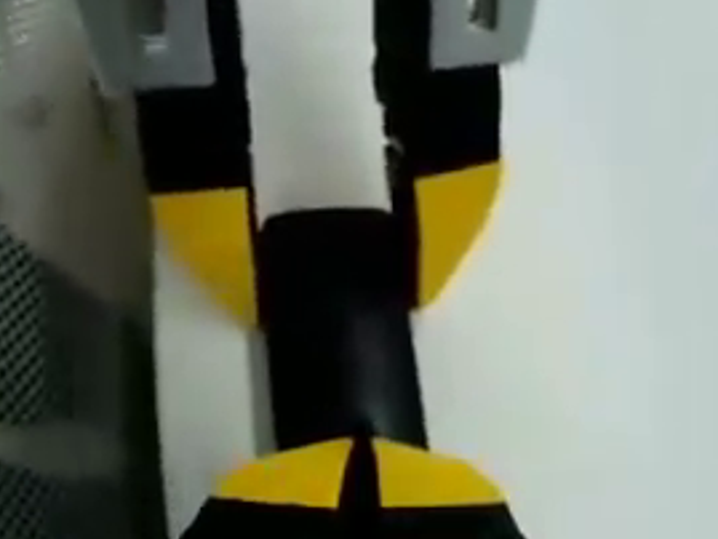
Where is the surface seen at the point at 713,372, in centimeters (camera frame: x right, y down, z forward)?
(11.3, 3.8, 15.4)

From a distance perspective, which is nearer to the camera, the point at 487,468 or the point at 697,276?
the point at 487,468

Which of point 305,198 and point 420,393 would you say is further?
point 305,198

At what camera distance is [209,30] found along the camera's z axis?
9.1 cm

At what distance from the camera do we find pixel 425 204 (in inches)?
4.67

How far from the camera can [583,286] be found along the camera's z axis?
15.9 cm

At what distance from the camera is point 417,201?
0.12 metres

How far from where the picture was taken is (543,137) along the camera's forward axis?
0.17 metres

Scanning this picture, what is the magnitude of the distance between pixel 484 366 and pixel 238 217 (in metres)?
0.08

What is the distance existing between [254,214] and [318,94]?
0.07m

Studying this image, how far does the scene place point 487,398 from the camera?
147 mm

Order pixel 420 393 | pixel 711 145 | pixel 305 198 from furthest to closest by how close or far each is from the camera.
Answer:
pixel 711 145 → pixel 305 198 → pixel 420 393

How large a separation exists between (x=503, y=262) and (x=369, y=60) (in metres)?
0.08

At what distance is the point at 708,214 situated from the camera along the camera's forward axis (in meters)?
0.17

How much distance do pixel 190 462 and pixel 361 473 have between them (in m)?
0.05

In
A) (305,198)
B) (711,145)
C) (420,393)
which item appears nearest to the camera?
(420,393)

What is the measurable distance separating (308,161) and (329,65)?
3.7cm

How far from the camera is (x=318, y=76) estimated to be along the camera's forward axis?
17.2cm

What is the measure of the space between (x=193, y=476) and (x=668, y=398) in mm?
135

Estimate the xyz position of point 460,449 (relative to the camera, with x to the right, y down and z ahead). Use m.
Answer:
(0.026, 0.048, 0.143)

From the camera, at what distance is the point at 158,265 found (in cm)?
14.9

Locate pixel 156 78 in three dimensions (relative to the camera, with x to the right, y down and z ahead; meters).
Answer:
(-0.038, -0.034, 0.095)
